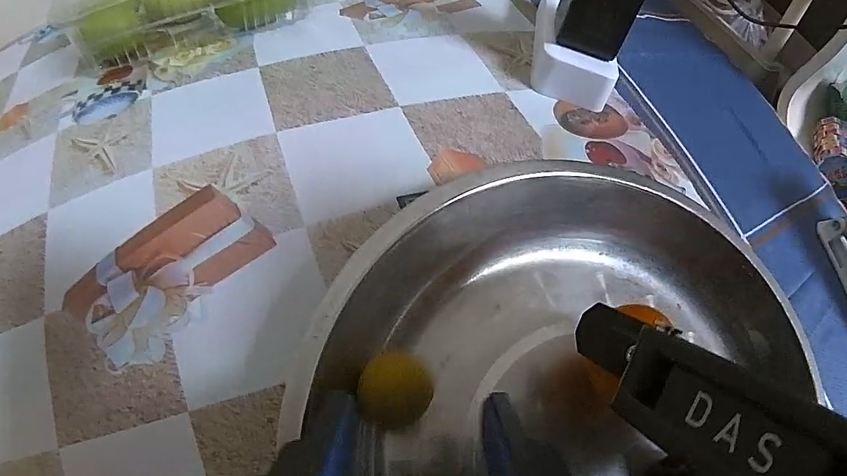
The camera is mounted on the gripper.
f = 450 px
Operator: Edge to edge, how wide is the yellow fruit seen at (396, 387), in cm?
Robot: 2.5 cm
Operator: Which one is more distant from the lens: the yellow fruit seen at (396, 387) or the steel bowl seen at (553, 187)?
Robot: the steel bowl
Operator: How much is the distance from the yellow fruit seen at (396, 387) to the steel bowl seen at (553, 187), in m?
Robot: 0.101 m
